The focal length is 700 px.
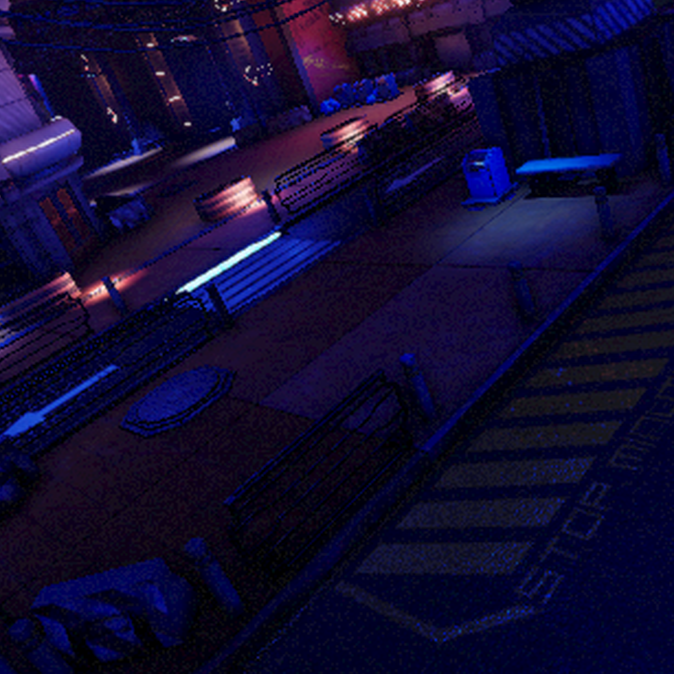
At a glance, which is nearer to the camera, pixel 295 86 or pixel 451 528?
pixel 451 528

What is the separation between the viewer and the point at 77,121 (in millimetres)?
61283

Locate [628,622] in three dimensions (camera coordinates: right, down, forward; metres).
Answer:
(2.71, 2.64, 6.17)

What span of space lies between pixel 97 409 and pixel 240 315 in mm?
3624

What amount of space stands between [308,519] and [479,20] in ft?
101

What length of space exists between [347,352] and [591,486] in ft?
19.1

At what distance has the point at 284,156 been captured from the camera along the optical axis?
106 feet

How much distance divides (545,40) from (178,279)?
38.7ft

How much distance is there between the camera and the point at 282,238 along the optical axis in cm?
2160

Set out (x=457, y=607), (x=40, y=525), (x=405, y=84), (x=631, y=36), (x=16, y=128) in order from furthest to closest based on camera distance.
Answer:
(x=405, y=84), (x=16, y=128), (x=631, y=36), (x=40, y=525), (x=457, y=607)

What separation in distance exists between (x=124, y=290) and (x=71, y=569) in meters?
12.8

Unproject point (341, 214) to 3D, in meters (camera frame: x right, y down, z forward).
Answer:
(0.28, -3.76, 21.61)

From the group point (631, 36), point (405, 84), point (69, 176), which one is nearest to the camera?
point (631, 36)

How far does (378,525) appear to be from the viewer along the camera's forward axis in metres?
8.72

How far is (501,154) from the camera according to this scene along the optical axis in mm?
16760

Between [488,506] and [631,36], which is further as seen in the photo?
[631,36]

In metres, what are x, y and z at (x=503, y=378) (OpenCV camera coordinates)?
(2.54, 0.62, 10.23)

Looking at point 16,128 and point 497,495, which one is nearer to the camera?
point 497,495

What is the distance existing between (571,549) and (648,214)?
27.5 feet

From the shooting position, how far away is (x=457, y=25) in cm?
3430

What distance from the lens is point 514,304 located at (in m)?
12.0

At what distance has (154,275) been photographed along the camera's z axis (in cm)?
2222

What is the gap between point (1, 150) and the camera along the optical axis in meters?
23.8
